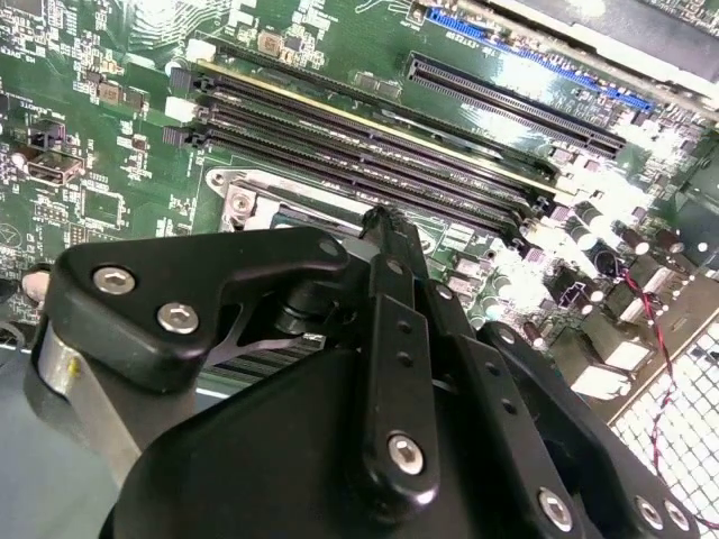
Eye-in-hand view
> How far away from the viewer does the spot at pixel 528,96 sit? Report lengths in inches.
around 6.7 inches
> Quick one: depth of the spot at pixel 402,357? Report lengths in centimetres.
around 8.6 centimetres
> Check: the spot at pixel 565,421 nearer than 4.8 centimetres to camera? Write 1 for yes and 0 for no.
0
